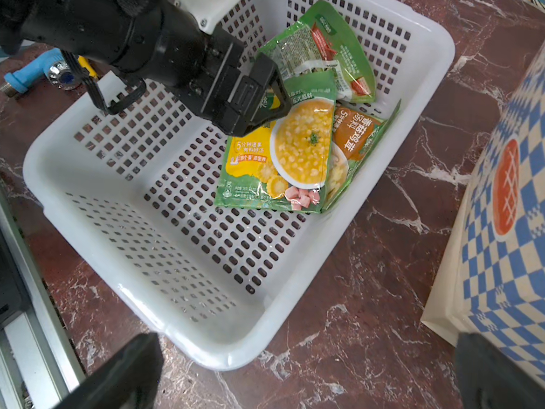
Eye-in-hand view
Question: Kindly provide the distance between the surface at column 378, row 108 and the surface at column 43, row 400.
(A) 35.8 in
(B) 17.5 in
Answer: (B)

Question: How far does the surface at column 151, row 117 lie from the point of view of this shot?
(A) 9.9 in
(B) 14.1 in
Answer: (B)

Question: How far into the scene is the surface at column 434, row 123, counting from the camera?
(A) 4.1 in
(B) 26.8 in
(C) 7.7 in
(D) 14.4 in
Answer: (D)

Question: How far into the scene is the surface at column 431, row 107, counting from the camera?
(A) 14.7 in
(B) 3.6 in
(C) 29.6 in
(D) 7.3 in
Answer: (A)

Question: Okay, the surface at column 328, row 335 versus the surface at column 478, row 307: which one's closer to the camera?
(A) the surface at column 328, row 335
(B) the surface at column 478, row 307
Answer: (B)

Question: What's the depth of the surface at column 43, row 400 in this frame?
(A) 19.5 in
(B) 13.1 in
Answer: (B)

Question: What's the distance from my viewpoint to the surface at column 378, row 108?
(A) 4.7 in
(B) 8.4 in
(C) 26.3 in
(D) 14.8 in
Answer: (D)

